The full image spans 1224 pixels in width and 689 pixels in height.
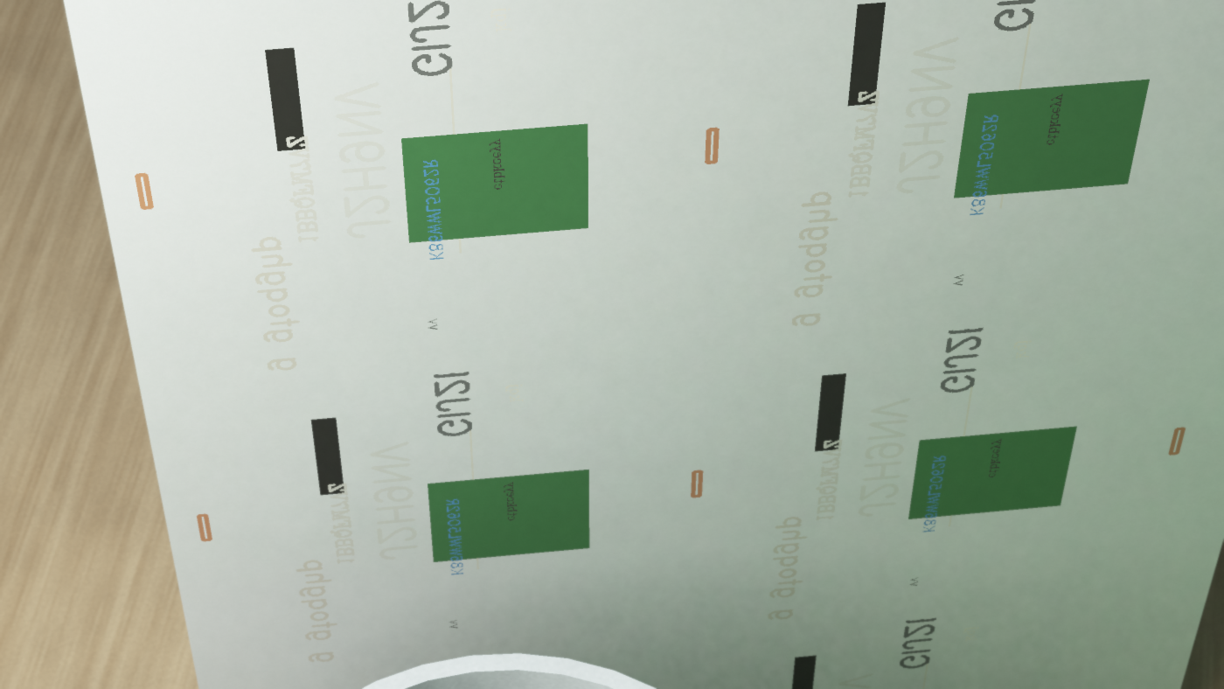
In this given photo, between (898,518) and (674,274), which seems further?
(898,518)

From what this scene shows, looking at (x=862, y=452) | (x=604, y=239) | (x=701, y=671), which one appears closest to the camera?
(x=604, y=239)

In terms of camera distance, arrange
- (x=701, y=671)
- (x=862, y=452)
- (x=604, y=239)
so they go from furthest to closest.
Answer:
1. (x=701, y=671)
2. (x=862, y=452)
3. (x=604, y=239)

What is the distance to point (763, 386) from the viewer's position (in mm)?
441

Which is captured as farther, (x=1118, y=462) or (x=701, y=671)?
(x=701, y=671)

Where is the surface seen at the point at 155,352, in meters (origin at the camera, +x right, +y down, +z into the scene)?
(-0.067, 0.001, 0.419)

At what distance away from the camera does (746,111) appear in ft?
1.293

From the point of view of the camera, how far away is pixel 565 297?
0.420 metres

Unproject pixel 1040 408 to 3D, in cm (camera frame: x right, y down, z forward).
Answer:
(6.8, 1.0, 45.4)

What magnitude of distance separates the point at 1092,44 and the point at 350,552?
0.149m

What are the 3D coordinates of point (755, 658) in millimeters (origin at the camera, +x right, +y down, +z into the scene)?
(25, 55, 500)

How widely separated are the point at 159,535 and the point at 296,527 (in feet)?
0.390

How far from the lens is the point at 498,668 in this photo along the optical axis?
1.461 ft

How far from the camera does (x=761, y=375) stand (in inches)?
17.29

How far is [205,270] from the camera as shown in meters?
0.407

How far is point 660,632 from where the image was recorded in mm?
491

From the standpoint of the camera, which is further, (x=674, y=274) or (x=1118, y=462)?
(x=1118, y=462)

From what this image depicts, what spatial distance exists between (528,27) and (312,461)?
96mm

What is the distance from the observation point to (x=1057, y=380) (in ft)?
1.472

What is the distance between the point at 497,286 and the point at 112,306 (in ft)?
0.685

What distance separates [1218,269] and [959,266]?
40mm

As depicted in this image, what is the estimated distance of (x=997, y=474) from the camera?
18.35 inches

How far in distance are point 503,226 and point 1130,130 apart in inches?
3.53
